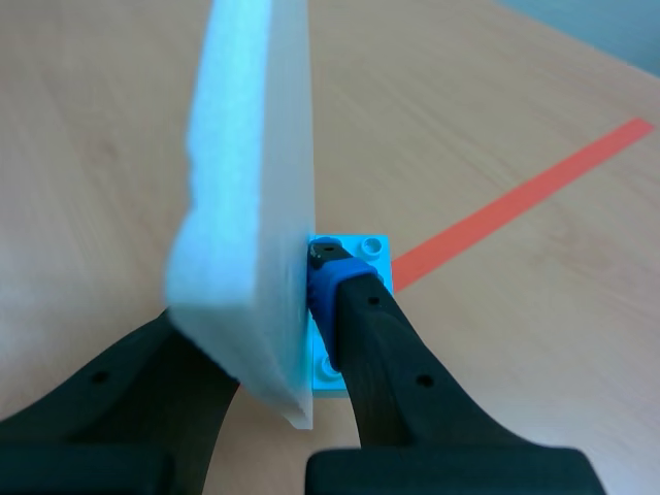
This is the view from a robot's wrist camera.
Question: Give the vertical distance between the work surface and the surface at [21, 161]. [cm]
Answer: Approx. 0.0 centimetres.

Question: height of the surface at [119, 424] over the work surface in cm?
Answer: Approx. 15.0 centimetres.

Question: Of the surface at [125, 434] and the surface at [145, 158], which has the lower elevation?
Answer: The surface at [145, 158].

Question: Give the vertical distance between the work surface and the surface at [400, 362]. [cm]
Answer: Approx. 14.9 centimetres.

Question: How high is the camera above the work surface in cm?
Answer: Approx. 21.6 centimetres.

